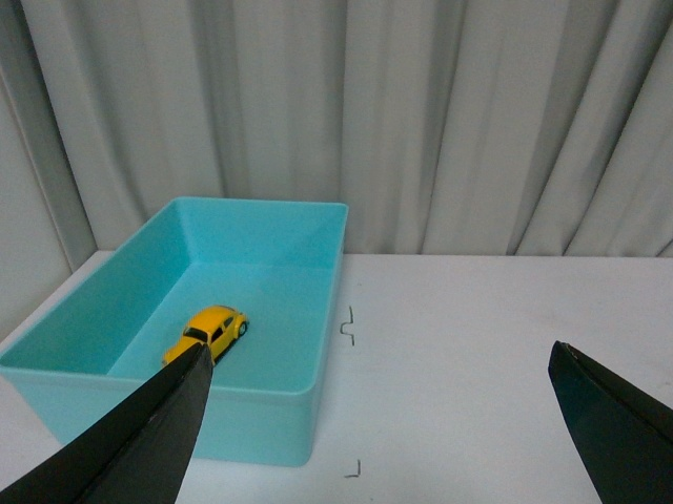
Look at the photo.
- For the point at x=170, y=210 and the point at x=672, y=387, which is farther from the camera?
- The point at x=170, y=210.
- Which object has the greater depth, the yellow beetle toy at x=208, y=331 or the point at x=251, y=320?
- The point at x=251, y=320.
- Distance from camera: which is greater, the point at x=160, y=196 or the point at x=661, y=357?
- The point at x=160, y=196.
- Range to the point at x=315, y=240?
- 0.546m.
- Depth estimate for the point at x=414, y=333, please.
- 0.488m.
